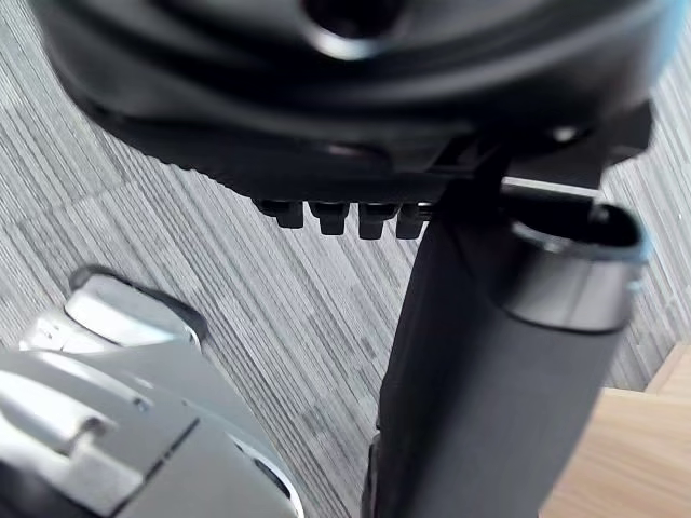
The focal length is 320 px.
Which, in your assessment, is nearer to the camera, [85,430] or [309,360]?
[85,430]

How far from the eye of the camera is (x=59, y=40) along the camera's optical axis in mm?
36

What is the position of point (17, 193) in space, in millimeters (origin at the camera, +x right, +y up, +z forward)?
(-489, 117, 449)

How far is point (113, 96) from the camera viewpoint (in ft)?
0.135

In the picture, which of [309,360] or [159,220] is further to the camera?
[309,360]

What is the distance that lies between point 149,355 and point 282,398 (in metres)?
0.381

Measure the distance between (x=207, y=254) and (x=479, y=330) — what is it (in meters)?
0.573

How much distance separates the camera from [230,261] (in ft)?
1.822

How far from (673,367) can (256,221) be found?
127.3 centimetres

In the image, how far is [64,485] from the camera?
0.369 feet

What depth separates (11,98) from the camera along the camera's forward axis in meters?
0.452

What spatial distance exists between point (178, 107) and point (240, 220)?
56.3cm

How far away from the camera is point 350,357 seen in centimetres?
62.5

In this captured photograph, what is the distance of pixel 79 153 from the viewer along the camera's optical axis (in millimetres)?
483

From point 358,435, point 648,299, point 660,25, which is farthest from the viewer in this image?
point 648,299

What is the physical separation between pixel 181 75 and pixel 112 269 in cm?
57.3

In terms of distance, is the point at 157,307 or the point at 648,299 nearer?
the point at 157,307

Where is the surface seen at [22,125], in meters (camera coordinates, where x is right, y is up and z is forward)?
(-0.494, 0.220, 0.456)

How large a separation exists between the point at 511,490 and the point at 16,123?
710 millimetres

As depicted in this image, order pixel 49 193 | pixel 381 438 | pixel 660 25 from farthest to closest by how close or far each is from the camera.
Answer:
pixel 49 193, pixel 381 438, pixel 660 25

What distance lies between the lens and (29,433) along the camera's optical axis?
122 mm

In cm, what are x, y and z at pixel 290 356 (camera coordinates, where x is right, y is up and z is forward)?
(-12.5, -14.7, 58.2)

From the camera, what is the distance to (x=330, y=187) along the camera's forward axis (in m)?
0.064
